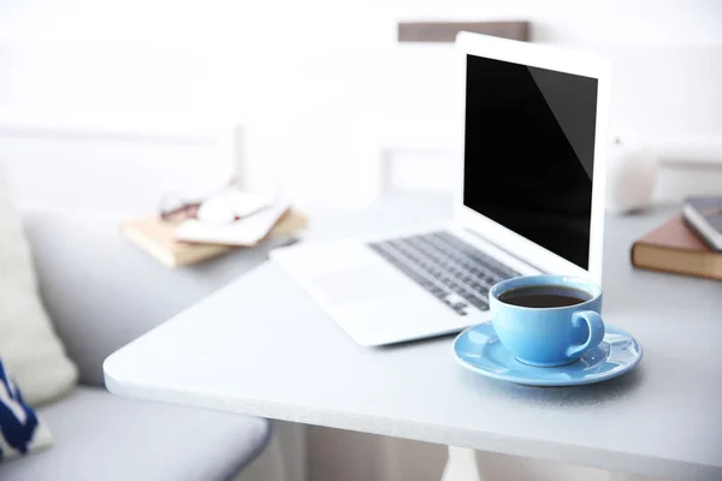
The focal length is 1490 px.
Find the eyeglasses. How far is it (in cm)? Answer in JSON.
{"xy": [212, 207], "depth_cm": 180.0}
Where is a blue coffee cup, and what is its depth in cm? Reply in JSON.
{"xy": [546, 321], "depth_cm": 122.9}
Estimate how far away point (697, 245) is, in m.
1.49
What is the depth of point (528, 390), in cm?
122.9
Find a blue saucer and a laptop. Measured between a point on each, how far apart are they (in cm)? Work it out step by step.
Blue saucer: at (576, 373), depth ≈ 123.2 cm
Laptop: at (492, 201), depth ≈ 151.6 cm
Offset across the image ≈ 15.7 cm
Depth offset = 151.6 - 123.2 = 28.4 cm
Straight-line distance = √(offset across the image² + depth offset²) = √(15.7² + 28.4²) = 32.5 cm
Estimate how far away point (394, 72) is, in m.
1.95
